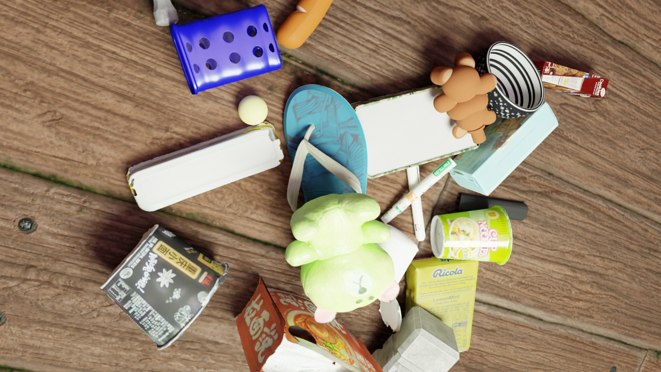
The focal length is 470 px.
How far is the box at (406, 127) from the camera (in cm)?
73.0
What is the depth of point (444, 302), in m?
0.803
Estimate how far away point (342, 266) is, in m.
0.597
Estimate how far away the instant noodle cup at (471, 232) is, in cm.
78.1
